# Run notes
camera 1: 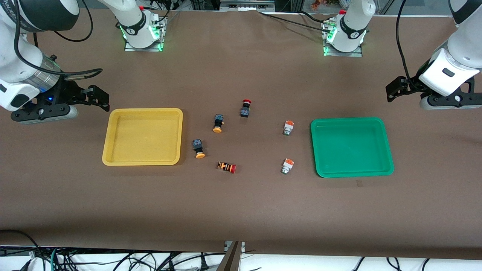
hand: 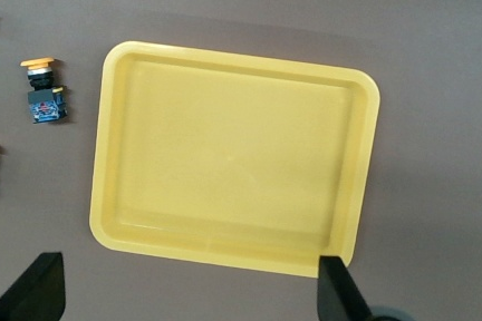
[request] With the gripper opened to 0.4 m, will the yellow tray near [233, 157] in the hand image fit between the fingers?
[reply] yes
